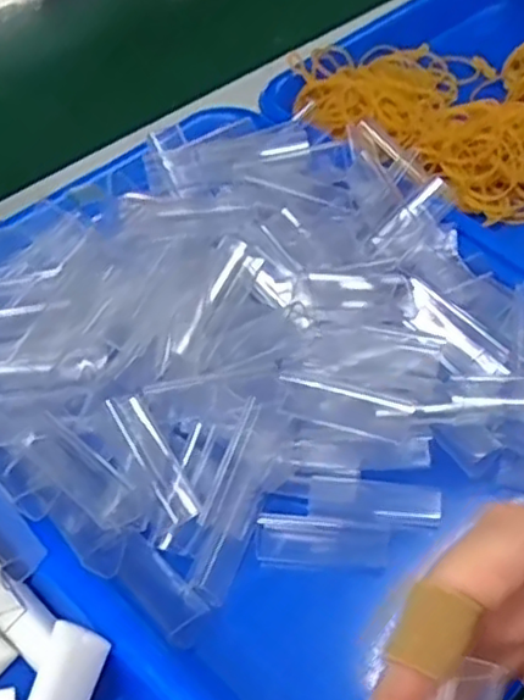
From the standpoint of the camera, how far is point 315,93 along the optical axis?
47.9 centimetres

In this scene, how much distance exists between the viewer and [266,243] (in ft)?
1.121

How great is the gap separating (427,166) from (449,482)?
19.4 centimetres

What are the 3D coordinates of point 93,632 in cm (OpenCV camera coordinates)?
(-6.0, 10.0, 26.2)

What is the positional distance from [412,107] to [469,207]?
0.081 meters

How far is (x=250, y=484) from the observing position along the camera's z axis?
0.313 metres

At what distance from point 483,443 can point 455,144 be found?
191mm

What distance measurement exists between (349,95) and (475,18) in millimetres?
155

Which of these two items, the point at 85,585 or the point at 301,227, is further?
the point at 301,227

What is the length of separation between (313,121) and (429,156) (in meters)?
0.070

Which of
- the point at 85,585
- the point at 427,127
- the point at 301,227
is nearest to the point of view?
the point at 85,585

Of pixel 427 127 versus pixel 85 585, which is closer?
pixel 85 585

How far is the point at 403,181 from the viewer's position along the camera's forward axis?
41.7 cm

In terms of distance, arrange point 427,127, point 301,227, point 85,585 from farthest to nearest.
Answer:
point 427,127 → point 301,227 → point 85,585

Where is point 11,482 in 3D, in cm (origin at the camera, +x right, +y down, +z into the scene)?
(-9.7, 5.2, 29.8)

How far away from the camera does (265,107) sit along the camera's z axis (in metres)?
0.468

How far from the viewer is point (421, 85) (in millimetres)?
487

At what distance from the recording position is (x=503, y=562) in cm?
16.1

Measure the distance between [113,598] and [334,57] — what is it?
0.356 metres

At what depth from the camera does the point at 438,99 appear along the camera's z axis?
475 millimetres

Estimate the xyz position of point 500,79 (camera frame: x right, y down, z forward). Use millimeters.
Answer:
(151, -167, 493)

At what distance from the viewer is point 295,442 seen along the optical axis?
318 mm
